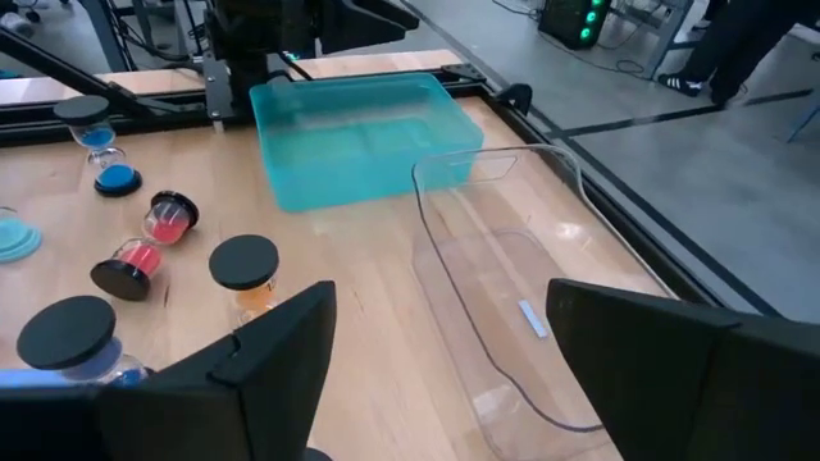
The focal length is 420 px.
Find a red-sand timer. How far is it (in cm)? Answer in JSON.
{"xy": [123, 274], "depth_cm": 34.7}
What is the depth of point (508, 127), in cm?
64.8
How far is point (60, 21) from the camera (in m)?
2.522
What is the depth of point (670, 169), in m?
2.140
